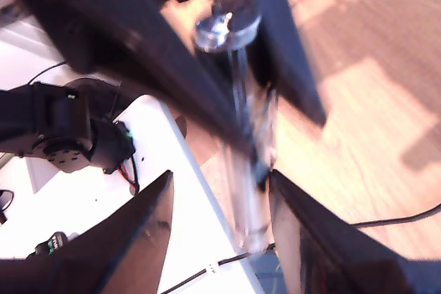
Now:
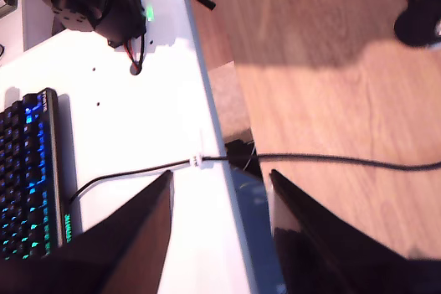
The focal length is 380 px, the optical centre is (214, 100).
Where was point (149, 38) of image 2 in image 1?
[139, 155]
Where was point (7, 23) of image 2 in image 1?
[12, 168]
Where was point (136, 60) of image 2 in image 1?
[132, 180]
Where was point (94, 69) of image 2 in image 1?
[96, 199]
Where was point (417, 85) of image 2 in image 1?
[391, 134]
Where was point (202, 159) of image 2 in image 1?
[218, 264]
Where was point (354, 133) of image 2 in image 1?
[352, 196]
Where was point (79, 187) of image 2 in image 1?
out of view
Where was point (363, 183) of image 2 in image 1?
hidden
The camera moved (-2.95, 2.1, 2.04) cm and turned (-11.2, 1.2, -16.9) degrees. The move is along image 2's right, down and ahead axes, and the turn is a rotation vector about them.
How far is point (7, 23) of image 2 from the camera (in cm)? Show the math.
Match in image 1: (12, 168)
Lens distortion: small
Corrected for the turn = (12, 168) rotated by (11.2, -1.2, 16.9) degrees = (2, 31)
Shift in y = 31 − 23 = 8 px, too small to triangulate
Depth by eye ≈ 126.6 cm
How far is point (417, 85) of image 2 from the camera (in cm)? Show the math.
Match in image 1: (391, 134)
Lens distortion: small
Corrected for the turn = (391, 134) rotated by (11.2, -1.2, 16.9) degrees = (373, 109)
Shift in x = 373 − 417 = -44 px
Pixels from centre = 373 − 214 = 159 px
Depth = (focal length × move right − pixels from centre × move ahead) ÷ shift = (380 × (-2.95) − 159 × 2.04) ÷ (-44) = (-1121 − 324.36) ÷ (-44) = -1445.36 ÷ (-44) = 32.8 cm
